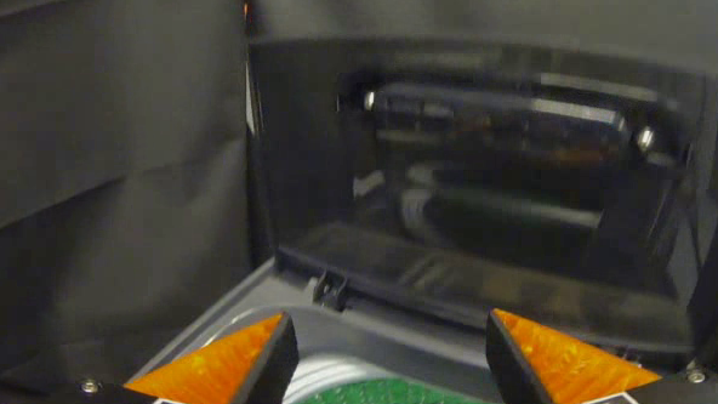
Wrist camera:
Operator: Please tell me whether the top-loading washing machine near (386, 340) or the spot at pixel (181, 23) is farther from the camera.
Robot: From the camera's viewpoint, the farther of the top-loading washing machine near (386, 340) and the spot at pixel (181, 23) is the spot at pixel (181, 23).
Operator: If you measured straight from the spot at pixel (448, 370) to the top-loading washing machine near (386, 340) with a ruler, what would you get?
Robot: The spot at pixel (448, 370) and the top-loading washing machine near (386, 340) are 6.2 centimeters apart.
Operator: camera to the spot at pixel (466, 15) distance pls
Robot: In this image, the depth of the spot at pixel (466, 15) is roughly 58.6 centimeters.
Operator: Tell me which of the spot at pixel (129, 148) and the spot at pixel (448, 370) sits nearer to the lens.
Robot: Checking the spot at pixel (129, 148) against the spot at pixel (448, 370), the one with less depth is the spot at pixel (448, 370).
